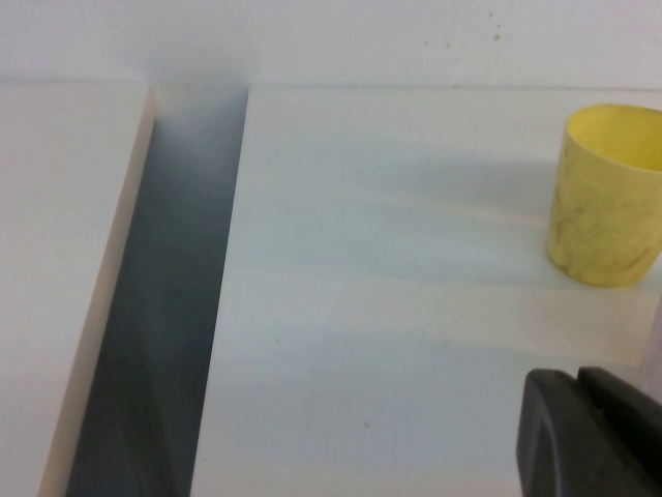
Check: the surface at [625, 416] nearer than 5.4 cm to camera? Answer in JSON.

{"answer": false}

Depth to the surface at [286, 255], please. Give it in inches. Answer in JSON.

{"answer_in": 15.3}

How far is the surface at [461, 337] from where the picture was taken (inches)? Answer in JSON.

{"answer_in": 13.3}

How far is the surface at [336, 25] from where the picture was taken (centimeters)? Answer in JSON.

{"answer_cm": 55.1}

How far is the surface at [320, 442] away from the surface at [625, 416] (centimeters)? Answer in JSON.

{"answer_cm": 20.7}

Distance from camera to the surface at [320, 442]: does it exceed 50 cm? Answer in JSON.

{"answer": false}

